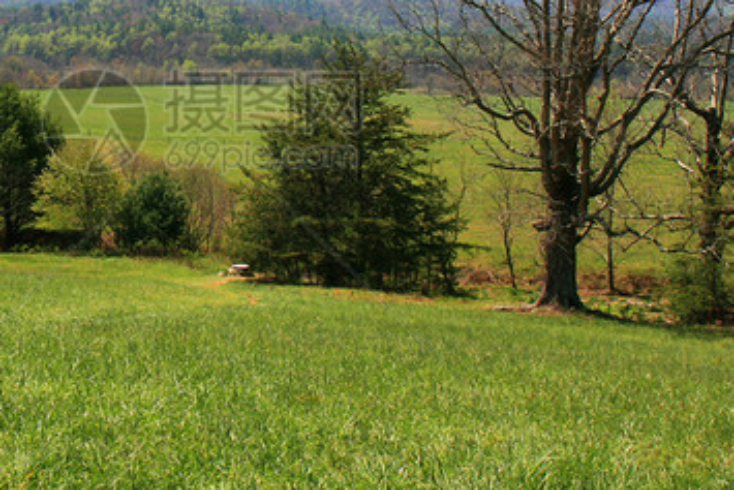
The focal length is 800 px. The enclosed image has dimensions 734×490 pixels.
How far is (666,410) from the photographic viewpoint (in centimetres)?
915

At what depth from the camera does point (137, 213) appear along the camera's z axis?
154ft

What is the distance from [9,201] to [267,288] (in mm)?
30511

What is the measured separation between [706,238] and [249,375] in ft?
67.5

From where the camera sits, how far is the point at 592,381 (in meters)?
10.7

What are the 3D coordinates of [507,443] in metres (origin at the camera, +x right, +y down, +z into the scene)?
(0.99, 1.46, 6.75)

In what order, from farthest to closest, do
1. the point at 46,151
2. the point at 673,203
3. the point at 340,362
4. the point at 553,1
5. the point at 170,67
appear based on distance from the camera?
the point at 170,67 > the point at 46,151 > the point at 673,203 > the point at 553,1 > the point at 340,362

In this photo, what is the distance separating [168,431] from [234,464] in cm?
85

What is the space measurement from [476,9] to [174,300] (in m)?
11.4

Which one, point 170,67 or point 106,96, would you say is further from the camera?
point 170,67

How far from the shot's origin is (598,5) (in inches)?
880

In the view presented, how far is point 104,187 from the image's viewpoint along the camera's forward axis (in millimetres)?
47892

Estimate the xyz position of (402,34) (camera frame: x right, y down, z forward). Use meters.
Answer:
(0.96, -6.17, 23.39)

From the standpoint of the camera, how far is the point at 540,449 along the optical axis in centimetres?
663

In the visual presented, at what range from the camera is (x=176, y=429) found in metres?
6.30

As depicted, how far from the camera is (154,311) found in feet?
51.7

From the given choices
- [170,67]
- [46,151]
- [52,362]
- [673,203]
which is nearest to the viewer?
[52,362]

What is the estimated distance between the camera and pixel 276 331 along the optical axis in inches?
517

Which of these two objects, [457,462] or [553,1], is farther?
[553,1]

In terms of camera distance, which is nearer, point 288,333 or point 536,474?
point 536,474

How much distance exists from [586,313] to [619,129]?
528cm

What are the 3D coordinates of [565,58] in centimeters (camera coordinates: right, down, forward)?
(509, -502, 2223)

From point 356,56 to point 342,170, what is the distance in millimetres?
4698
